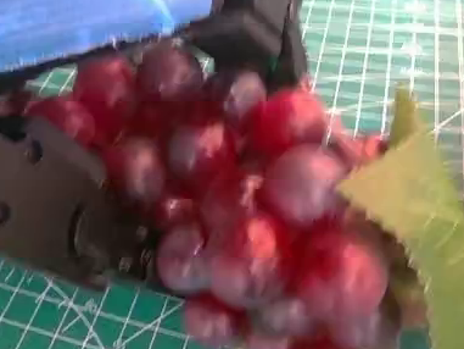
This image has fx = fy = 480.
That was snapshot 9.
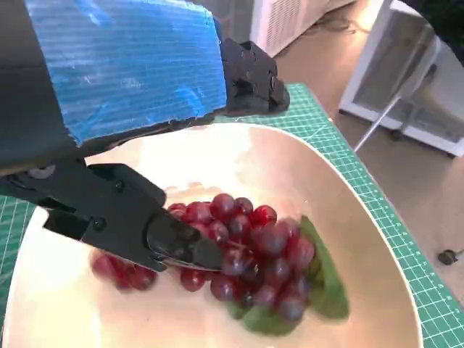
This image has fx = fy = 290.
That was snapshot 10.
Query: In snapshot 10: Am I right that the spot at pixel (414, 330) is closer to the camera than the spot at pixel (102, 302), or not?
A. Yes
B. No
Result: A
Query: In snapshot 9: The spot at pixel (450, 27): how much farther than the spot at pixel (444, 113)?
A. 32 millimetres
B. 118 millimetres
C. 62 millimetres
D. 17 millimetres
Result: A
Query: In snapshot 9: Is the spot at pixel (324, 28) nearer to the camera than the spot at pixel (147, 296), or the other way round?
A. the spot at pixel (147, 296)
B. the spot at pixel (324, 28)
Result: A
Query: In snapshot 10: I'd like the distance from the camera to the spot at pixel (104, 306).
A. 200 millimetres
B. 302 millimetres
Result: A
